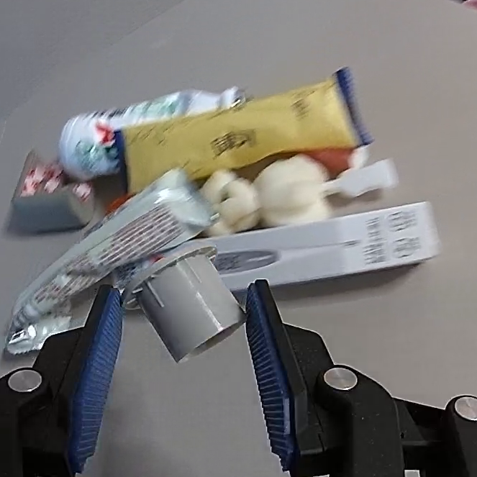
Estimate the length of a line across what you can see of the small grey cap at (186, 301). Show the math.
Physical size ~ 2.5 cm
Edges: (159, 260), (214, 343)
Size in pixels = sqrt((214 - 159)**2 + (343 - 260)**2) = 100 px
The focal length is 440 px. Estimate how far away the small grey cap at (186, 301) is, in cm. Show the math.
Depth = focal length * physical size / size in pixels = 440 * 2.5 / 100 = 11.0 cm
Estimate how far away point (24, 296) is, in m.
0.233
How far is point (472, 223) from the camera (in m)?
0.199
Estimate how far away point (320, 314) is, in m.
0.205
